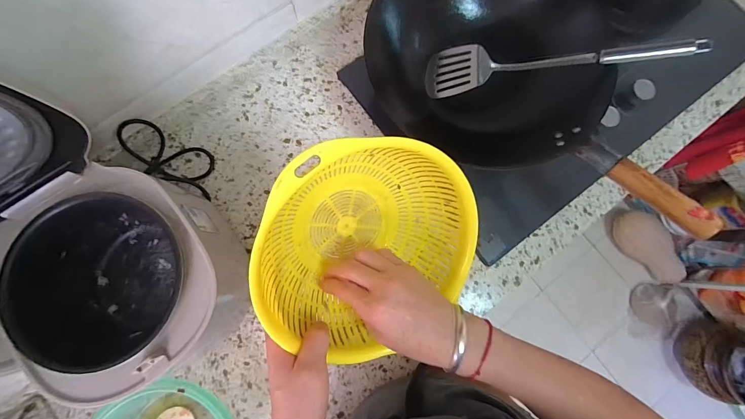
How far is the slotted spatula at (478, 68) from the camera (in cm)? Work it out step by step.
Edge pixels: (425, 89), (711, 40)
Actual size: about 42.4 cm
Apparent size = sqrt((711 - 425)^2 + (89 - 40)^2) = 290 px
Focal length: about 320 px
Distance = focal length * actual size / apparent size = 320 * 42.4 / 290 = 46.8 cm
